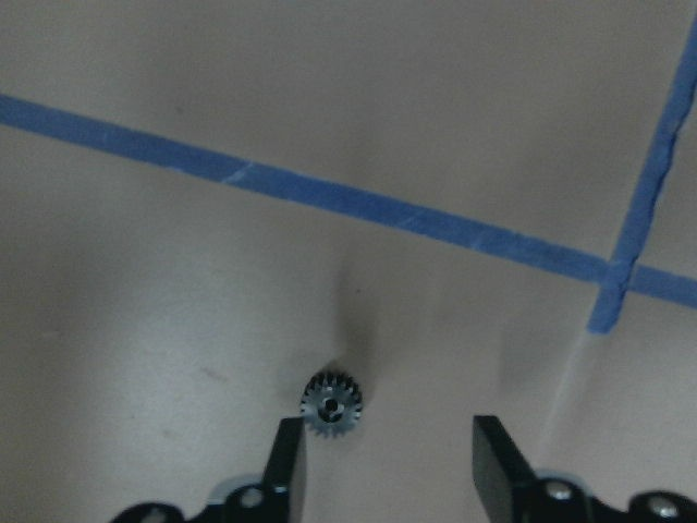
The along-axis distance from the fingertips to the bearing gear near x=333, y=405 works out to 3.2 centimetres.
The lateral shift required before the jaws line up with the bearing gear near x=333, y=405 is 1.8 centimetres to the left.
